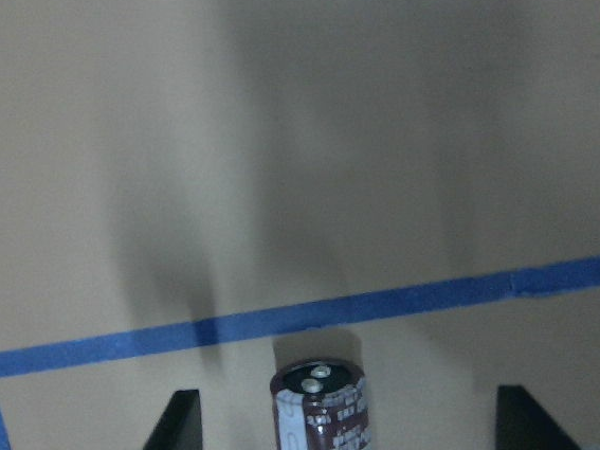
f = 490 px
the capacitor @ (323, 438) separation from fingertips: 2 centimetres.
